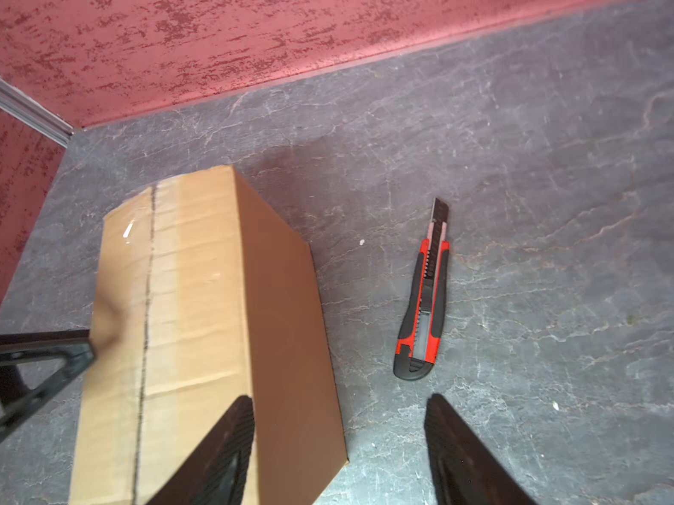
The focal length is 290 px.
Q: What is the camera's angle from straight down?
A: 26 degrees
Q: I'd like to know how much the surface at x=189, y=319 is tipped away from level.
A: 9 degrees
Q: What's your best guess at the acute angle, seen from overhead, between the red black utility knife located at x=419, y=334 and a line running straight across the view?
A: 72 degrees
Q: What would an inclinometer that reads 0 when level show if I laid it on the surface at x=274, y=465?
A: 90 degrees
